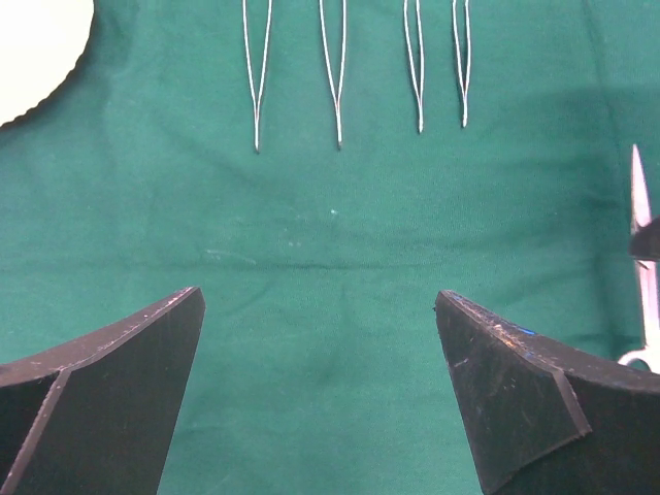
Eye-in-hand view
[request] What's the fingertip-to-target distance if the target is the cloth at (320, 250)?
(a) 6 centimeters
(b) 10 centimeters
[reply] (b)
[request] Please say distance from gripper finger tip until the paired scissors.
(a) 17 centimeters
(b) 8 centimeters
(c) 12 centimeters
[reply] (a)
